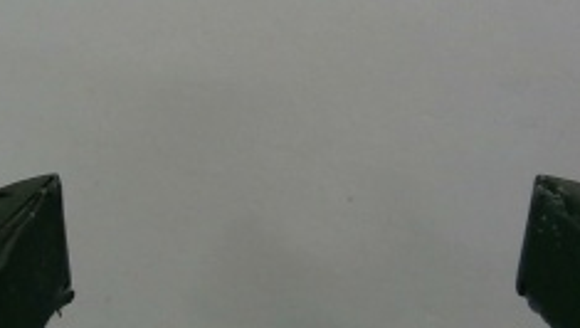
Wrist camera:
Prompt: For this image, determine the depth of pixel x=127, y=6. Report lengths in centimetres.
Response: 19.9

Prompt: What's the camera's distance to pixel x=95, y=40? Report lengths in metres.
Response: 0.187

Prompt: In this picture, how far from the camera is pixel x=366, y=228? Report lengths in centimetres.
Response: 16.0

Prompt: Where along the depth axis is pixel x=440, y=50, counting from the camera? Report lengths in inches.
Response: 8.1

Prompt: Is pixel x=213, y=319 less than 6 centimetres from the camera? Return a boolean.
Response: False

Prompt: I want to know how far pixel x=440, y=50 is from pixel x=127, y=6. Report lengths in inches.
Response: 4.7

